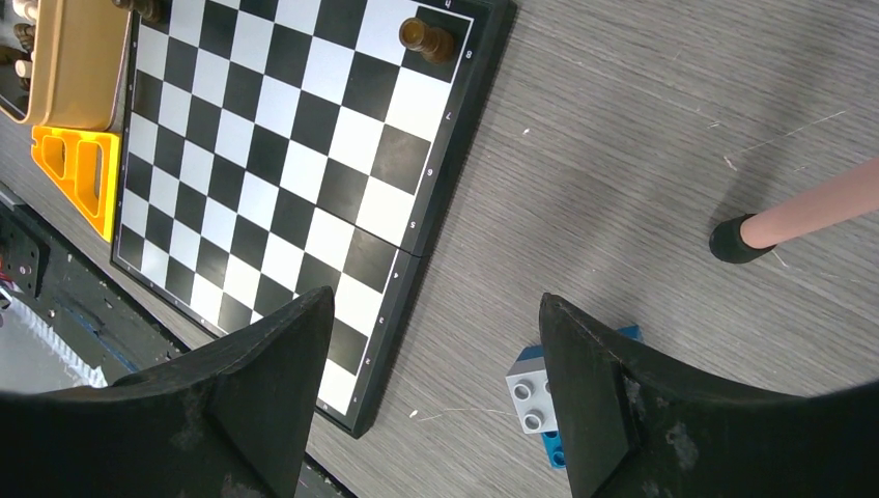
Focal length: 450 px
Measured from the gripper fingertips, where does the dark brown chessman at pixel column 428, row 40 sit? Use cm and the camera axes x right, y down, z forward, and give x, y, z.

[-0.3, -11.6, 6.2]

